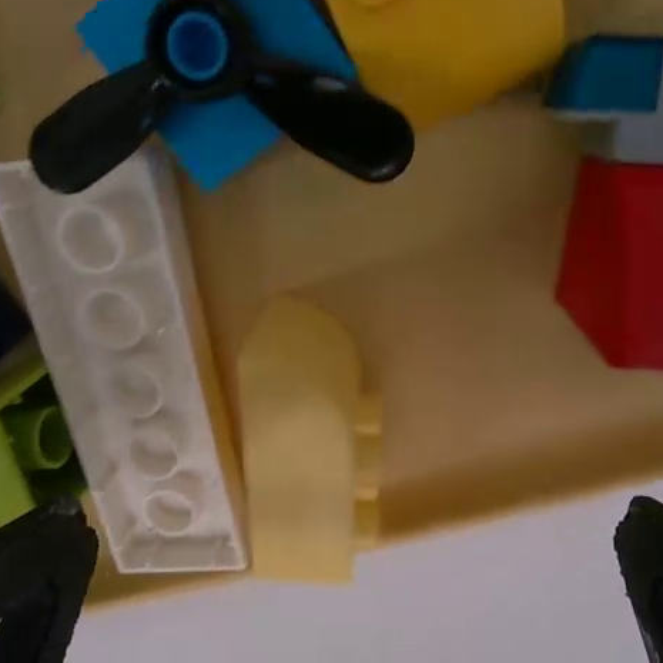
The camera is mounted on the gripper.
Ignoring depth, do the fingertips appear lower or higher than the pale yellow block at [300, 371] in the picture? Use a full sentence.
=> The fingertips are lower in the picture.
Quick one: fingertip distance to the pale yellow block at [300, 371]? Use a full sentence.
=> The distance from the fingertips to the pale yellow block at [300, 371] is 3 centimeters.
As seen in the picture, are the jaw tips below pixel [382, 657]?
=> No.
